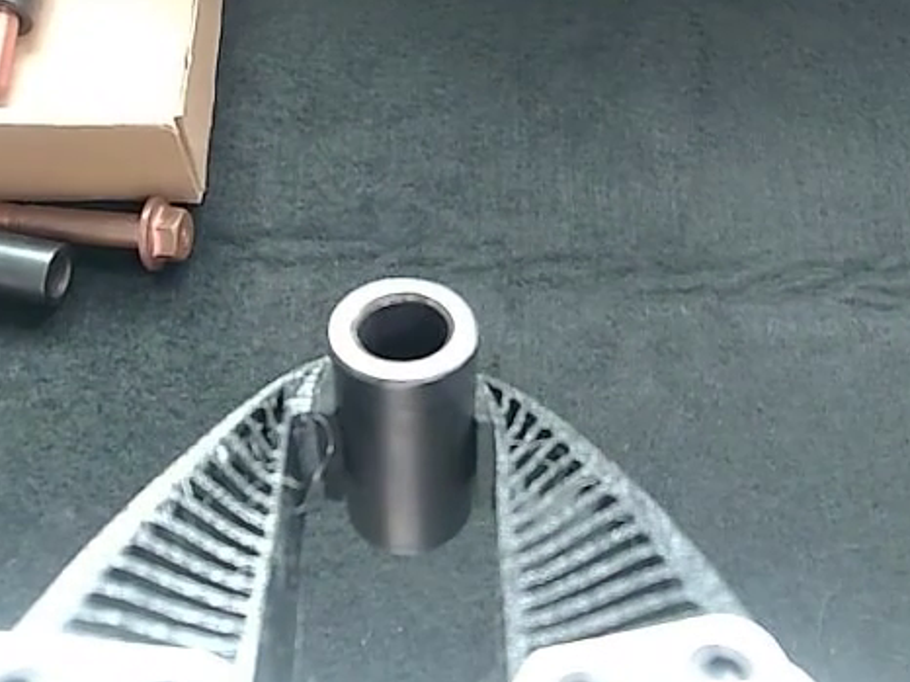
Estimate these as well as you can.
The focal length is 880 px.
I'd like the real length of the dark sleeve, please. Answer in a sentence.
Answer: Taking its longest dimension, the dark sleeve measures about 1.6in.
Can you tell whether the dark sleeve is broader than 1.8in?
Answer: No.
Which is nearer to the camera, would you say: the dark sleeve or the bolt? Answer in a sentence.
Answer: In the comparison between the dark sleeve and the bolt, the closer to the camera is the dark sleeve.
